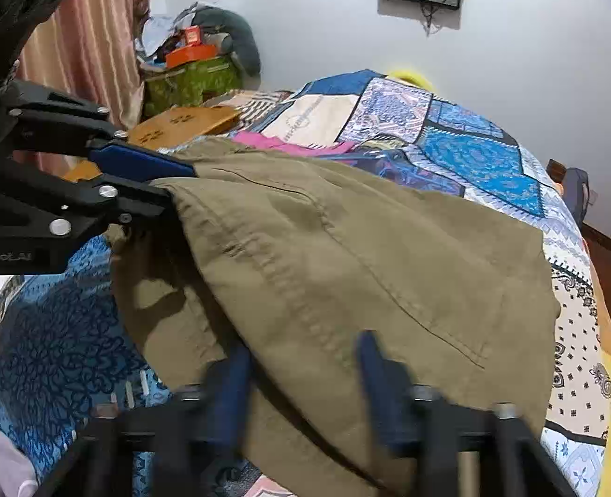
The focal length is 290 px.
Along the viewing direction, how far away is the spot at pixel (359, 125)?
approx. 59.7 centimeters

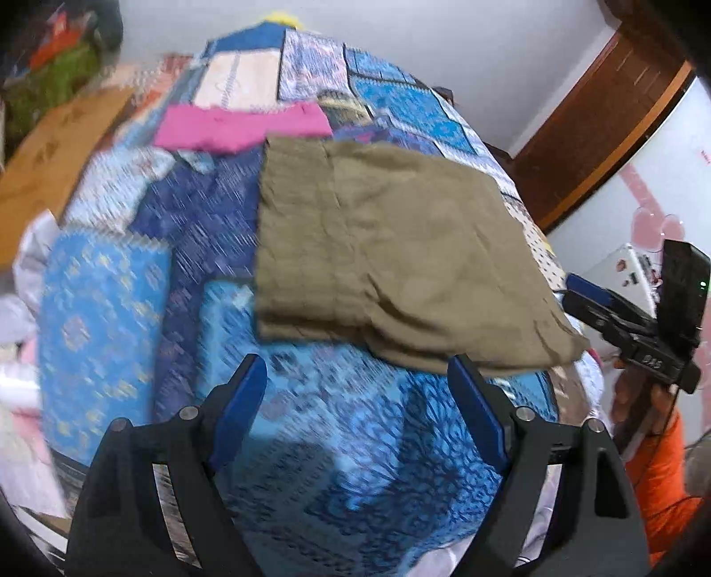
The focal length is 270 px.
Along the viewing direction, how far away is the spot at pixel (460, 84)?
approx. 138.4 centimeters

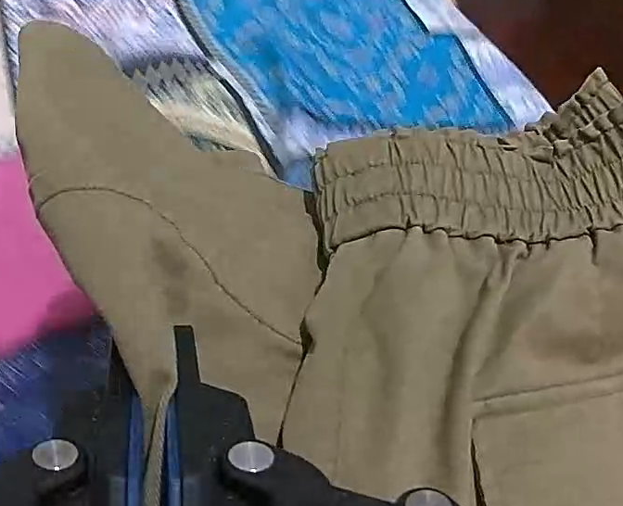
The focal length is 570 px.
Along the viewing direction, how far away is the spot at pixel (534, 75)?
approx. 175.2 centimeters

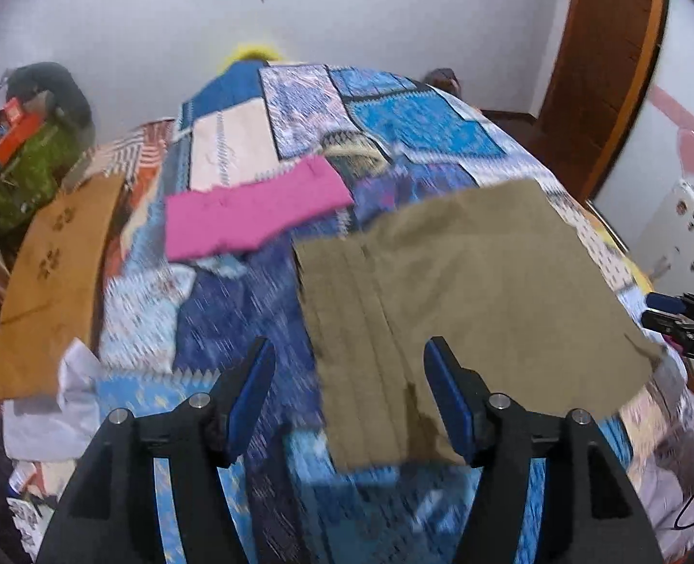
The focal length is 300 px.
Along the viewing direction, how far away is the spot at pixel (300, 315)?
approx. 23.7 centimeters

